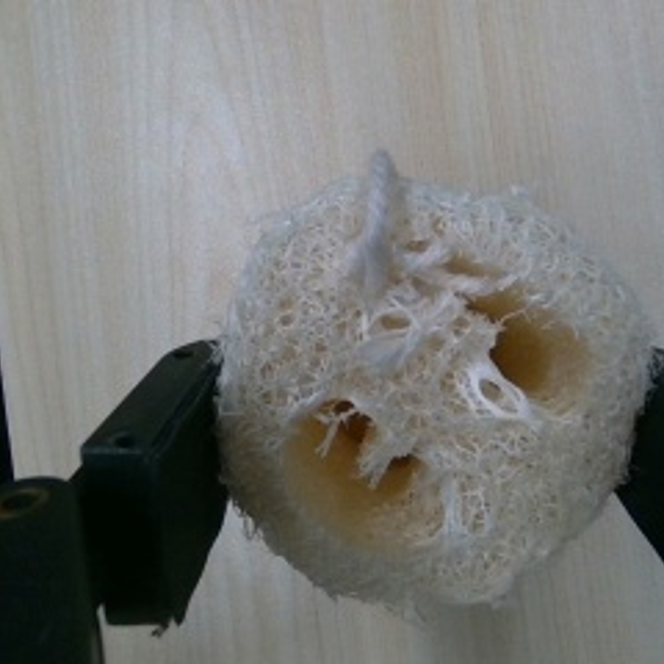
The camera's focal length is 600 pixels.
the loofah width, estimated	5.3 centimeters
